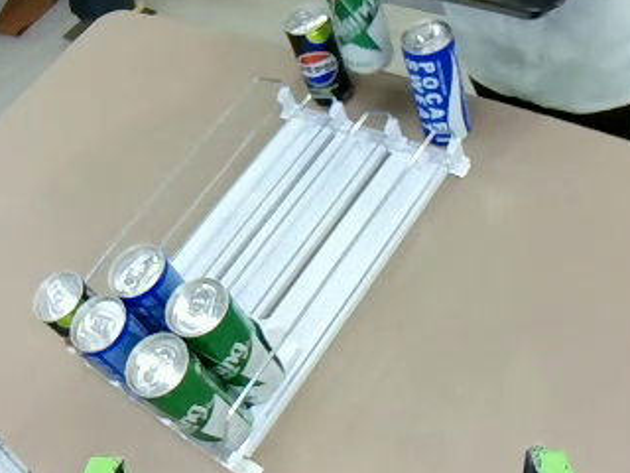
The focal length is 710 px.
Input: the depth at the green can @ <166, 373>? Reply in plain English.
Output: Along the camera's viewing axis, the green can @ <166, 373> is 0.498 metres out.
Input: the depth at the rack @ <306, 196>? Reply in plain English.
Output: Along the camera's viewing axis, the rack @ <306, 196> is 0.742 metres out.
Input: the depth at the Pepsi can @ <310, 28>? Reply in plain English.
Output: Along the camera's viewing axis, the Pepsi can @ <310, 28> is 0.731 metres out.
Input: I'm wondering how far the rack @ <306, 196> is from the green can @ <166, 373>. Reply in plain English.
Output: A straight line from the green can @ <166, 373> to the rack @ <306, 196> would be 0.297 metres long.
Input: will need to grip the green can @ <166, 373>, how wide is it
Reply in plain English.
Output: The width of the green can @ <166, 373> is 0.045 metres.
